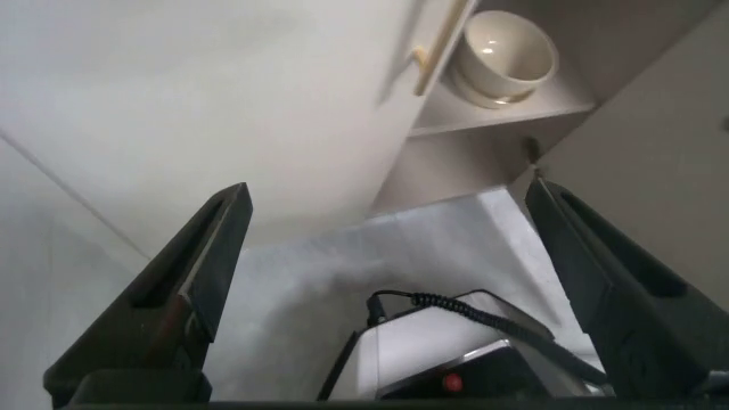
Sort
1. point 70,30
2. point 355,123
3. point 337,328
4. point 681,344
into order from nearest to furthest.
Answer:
point 681,344, point 70,30, point 355,123, point 337,328

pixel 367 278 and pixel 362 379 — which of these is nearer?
pixel 362 379

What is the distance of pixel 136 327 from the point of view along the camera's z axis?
7.6 centimetres

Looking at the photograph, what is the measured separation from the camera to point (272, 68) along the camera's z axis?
32.9 cm

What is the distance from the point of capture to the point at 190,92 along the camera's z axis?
0.321 meters

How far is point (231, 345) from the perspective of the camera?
70.9 centimetres

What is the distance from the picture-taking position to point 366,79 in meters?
0.383

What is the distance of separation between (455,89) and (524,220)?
0.545 m

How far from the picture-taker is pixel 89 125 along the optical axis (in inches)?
12.34

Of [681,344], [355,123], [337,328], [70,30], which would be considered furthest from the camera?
[337,328]

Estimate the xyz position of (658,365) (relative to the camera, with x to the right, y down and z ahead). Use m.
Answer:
(0.061, 0.032, 0.076)

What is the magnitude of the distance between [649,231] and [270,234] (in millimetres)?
656

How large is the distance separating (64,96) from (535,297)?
93.9cm

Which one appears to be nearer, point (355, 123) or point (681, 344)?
point (681, 344)

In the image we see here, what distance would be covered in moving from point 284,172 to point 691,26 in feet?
1.871

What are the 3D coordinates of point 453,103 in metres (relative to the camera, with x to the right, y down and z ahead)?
(0.135, -0.160, 0.556)

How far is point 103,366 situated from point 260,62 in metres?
0.297

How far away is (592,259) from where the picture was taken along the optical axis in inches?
3.78

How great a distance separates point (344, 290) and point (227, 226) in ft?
2.337

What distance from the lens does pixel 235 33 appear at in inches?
11.16

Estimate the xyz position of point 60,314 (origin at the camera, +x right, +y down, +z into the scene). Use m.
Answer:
(-0.310, 0.108, 0.376)

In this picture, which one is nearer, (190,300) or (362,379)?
(190,300)

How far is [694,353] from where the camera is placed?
0.227 ft
